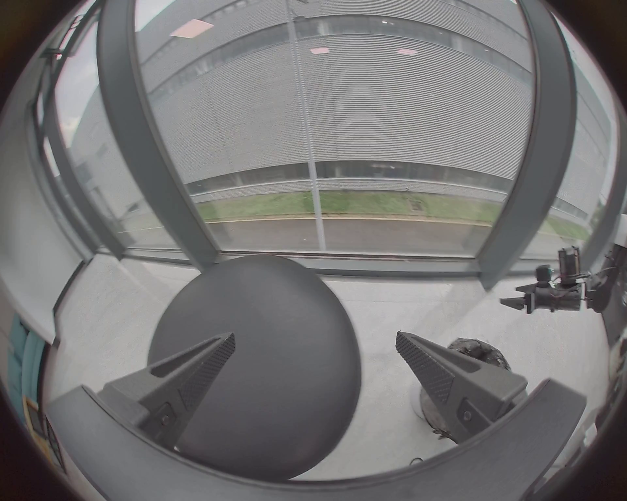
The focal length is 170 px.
What's the 3D distance the spot at (173, 160) to the spot at (279, 237)? 56.0 cm
nearer the camera? the spot at (420, 117) or the spot at (233, 224) The spot at (420, 117)
Need the closer of the spot at (372, 363) and the spot at (279, 237) to the camera. The spot at (372, 363)
How far into the scene is the spot at (173, 160), counting from the camera? 49.6 cm
Depth of the spot at (447, 249) from the viewer? 66.0 cm
